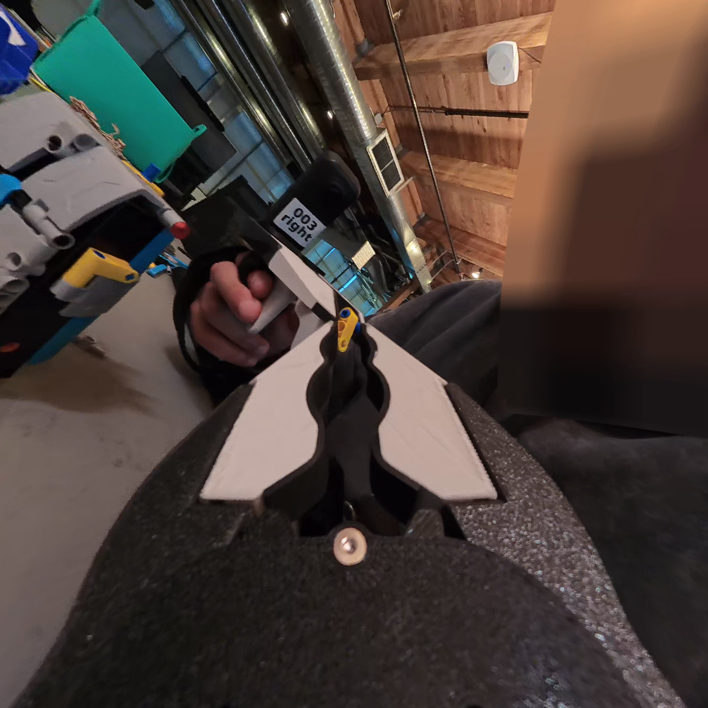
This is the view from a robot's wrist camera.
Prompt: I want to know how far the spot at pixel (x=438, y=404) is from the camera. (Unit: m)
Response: I'd estimate 0.087 m.

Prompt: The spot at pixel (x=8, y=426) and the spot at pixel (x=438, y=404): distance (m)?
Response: Roughly 0.176 m.

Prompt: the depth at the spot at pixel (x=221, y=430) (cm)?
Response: Roughly 7.8 cm from the viewpoint.

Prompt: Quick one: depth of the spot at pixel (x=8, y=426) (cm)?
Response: The spot at pixel (x=8, y=426) sits about 12.6 cm away.

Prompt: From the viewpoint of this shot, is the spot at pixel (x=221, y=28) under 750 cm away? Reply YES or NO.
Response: YES

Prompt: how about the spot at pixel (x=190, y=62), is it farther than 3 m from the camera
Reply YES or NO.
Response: YES

